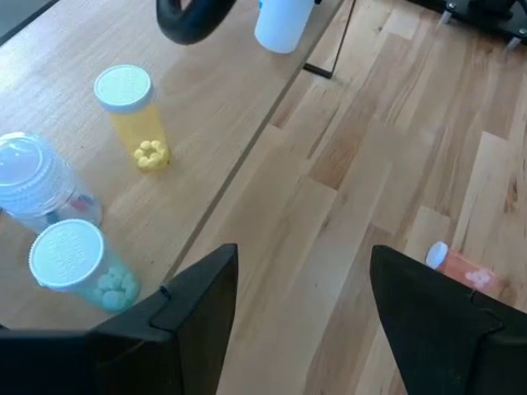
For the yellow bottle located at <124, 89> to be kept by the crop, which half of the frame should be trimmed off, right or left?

right

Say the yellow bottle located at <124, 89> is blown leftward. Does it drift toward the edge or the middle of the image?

the edge

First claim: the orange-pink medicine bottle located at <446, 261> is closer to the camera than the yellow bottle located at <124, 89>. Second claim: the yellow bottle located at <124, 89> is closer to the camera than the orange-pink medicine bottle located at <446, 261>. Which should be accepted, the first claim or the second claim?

the second claim

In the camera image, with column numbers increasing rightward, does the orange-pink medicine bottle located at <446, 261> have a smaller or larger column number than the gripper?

larger

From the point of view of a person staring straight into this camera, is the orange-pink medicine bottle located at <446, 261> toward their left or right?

left

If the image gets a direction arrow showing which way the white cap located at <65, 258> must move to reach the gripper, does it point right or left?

right

